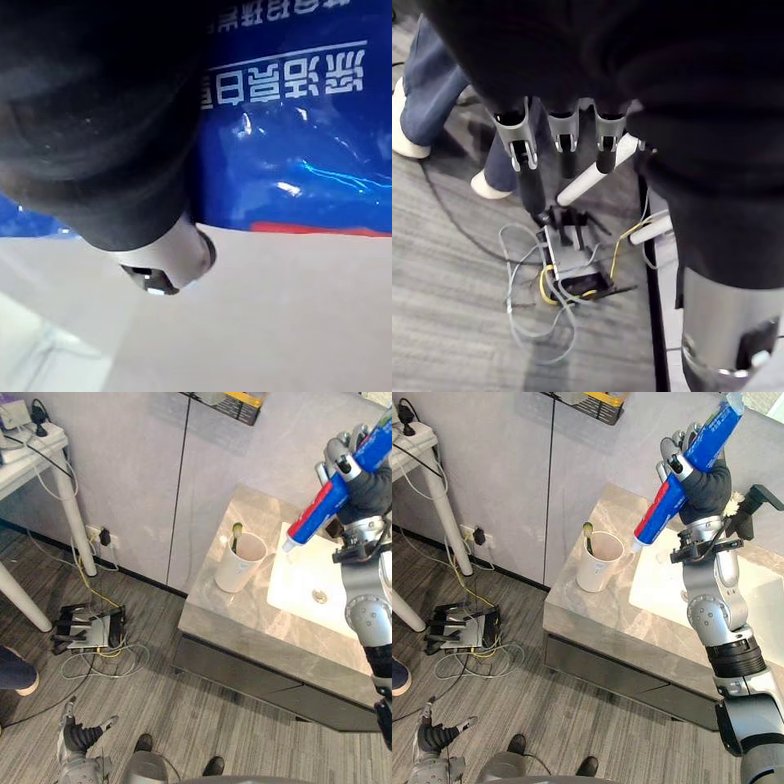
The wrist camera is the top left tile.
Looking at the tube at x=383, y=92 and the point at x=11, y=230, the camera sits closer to the tube at x=383, y=92.
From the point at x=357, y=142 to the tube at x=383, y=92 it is 0.9 centimetres.
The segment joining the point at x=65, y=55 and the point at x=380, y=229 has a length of 6.8 centimetres.
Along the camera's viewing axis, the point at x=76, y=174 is 5.9 centimetres out.
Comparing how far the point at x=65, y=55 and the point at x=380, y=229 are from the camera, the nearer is the point at x=65, y=55.
